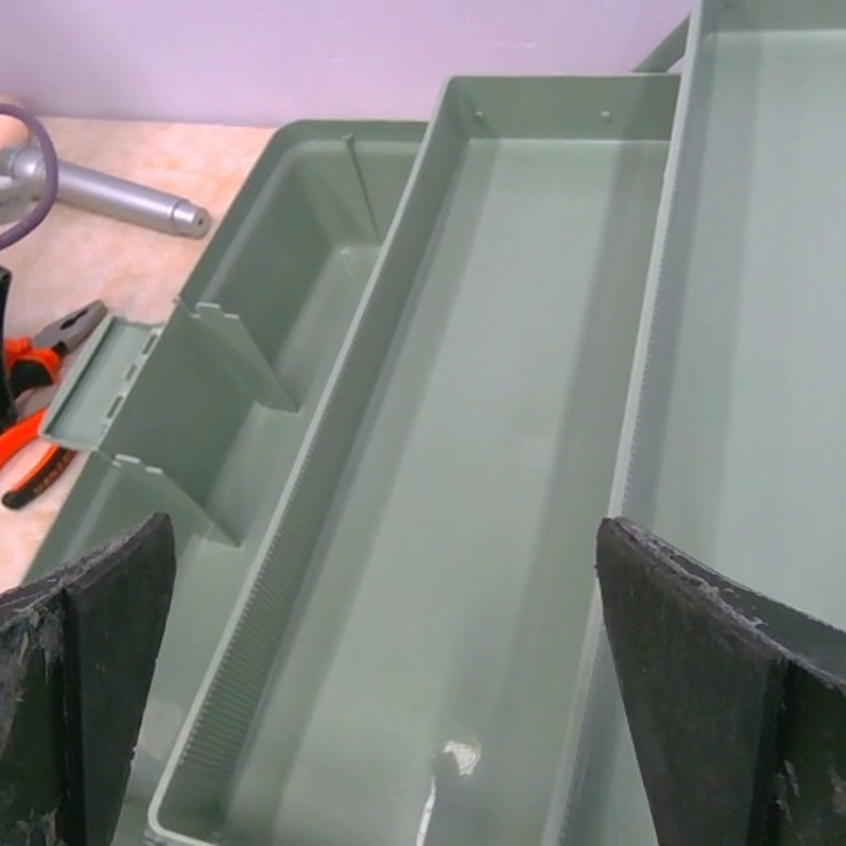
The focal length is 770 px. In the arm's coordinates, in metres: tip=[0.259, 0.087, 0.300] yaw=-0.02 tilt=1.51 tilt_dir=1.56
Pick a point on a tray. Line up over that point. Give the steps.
Tray: pixel (385, 727)
Spot straight below the gripper: (453, 743)
Offset right in the image ≈ -0.025 m
Offset up in the image ≈ 0.006 m
Image right, in the arm's axes = (cos(yaw), sin(yaw)) = (cos(-0.02), sin(-0.02)) = (1.000, -0.020)
Image up, in the arm's axes = (-sin(yaw), cos(yaw)) = (0.020, 1.000)
Move = offset right · image right + offset up · image up = -0.025 · (1.000, -0.020) + 0.006 · (0.020, 1.000) = (-0.025, 0.007) m
Target = tip + move = (0.259, 0.087) + (-0.025, 0.007) = (0.234, 0.094) m
Length of the move = √((-0.025)² + 0.007²) = 0.026 m
Lined up to begin with (within 0.02 m)? 0.026 ≥ 0.02, so no
